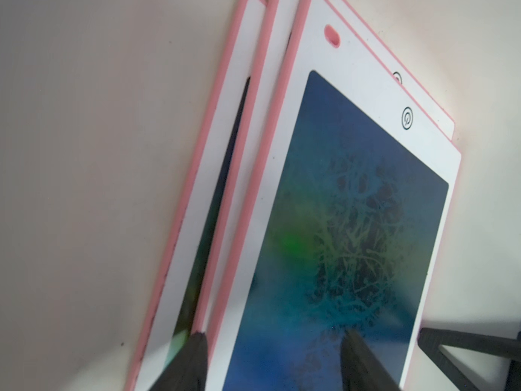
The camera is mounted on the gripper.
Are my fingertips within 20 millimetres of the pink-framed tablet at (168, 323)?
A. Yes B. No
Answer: B. No
